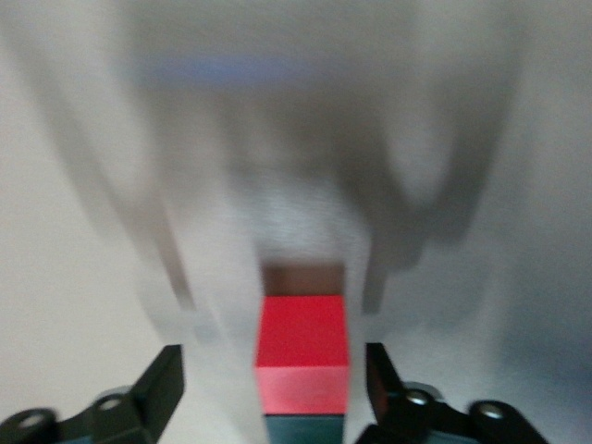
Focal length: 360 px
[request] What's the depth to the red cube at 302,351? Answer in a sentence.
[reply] The red cube at 302,351 sits about 12.6cm away.
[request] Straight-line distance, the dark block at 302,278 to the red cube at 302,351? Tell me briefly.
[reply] Roughly 3.4cm in a straight line.
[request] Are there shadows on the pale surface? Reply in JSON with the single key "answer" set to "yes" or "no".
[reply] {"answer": "yes"}
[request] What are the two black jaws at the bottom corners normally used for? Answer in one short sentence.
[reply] They are used for gripping and holding objects.
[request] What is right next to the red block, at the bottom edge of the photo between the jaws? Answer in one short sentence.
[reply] A dark green block is right next to the red block.
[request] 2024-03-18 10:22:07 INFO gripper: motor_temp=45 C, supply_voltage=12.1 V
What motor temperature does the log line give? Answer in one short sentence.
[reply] The motor temperature is 45 C.
